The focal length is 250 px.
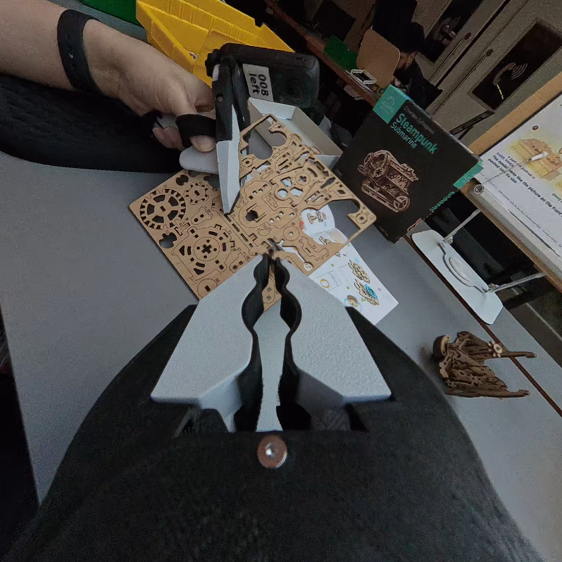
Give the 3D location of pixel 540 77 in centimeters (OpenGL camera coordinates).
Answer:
(317.0, 248.6, -308.8)

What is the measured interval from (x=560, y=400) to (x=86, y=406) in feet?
2.235

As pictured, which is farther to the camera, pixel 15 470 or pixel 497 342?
pixel 497 342

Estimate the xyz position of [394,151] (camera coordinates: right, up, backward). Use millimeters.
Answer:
(191, 220, -424)

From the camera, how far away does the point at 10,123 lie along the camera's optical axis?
0.209m

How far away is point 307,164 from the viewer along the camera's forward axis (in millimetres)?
252

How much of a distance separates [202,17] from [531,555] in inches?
30.27

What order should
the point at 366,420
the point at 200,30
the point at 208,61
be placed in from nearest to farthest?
the point at 366,420, the point at 208,61, the point at 200,30

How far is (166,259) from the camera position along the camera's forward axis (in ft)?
0.752

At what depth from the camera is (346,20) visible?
2.594m

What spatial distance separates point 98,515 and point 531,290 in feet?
6.728

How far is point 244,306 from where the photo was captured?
95mm

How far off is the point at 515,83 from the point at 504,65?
0.912 ft

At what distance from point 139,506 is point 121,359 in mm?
153

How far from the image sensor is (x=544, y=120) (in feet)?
1.288

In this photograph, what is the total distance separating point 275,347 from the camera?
23.2cm

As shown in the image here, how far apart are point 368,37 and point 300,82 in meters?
2.224

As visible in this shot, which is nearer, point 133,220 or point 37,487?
point 37,487

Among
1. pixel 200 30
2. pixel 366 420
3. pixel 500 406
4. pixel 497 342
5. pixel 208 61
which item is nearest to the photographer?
pixel 366 420

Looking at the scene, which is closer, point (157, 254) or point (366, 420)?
point (366, 420)

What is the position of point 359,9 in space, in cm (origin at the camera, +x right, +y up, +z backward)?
(121.7, 422.5, -386.9)

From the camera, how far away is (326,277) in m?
0.323

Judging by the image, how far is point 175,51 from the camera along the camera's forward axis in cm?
40.2
